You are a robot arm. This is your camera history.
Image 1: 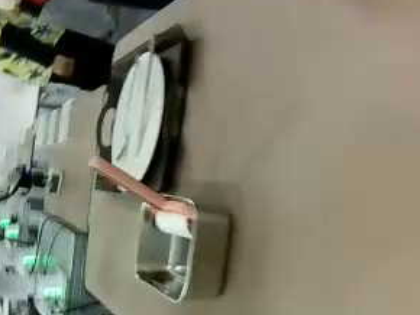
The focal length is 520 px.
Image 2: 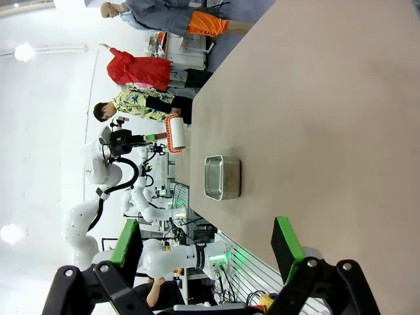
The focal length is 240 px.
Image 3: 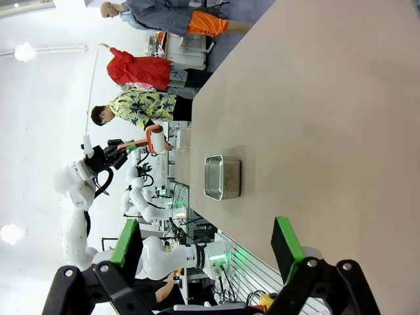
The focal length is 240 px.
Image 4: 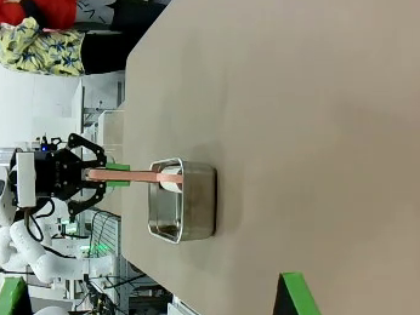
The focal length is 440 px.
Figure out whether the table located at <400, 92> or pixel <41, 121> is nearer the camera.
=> The table located at <400, 92>
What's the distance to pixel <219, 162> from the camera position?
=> About 63.9 cm
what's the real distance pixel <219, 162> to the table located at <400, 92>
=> About 34.8 cm
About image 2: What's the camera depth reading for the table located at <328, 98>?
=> About 32.8 cm
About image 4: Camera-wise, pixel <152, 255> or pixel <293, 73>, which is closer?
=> Pixel <293, 73>
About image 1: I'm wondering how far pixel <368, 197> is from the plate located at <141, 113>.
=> About 58.1 cm
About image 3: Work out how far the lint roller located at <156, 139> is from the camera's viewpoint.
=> About 83.7 cm
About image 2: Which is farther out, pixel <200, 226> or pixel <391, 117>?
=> Pixel <200, 226>
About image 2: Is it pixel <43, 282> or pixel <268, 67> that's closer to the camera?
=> Pixel <268, 67>
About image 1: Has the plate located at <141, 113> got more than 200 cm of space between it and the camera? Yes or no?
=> No
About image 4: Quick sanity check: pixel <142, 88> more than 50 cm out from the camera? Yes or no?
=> Yes
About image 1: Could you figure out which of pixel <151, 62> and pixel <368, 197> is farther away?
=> Pixel <151, 62>
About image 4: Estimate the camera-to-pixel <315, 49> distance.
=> About 43.4 cm
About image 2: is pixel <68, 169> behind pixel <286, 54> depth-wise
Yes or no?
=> Yes
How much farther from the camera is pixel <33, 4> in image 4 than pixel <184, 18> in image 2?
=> 71.3 cm
